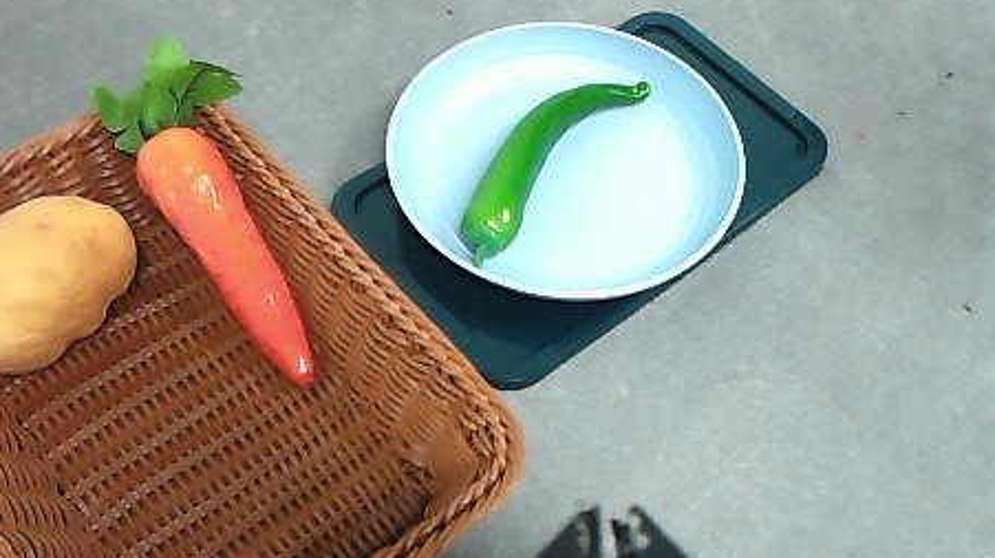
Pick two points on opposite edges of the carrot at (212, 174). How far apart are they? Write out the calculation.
True size ≈ 15.3 cm
Opposite edges: (149, 64), (310, 346)
Apparent size = √((310 − 149)² + (346 − 64)²) = 325 px
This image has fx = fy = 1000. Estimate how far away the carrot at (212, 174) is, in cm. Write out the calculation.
Distance from the camera = focal length × true size ÷ apparent size = 1000 × 15.3 ÷ 325 = 47.1 cm
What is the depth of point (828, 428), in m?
0.51
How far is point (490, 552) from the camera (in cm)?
46.2
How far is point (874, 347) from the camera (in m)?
0.54
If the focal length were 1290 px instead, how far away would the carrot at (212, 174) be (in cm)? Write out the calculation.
Distance from the camera = focal length × true size ÷ apparent size = 1290 × 15.3 ÷ 325 = 60.7 cm
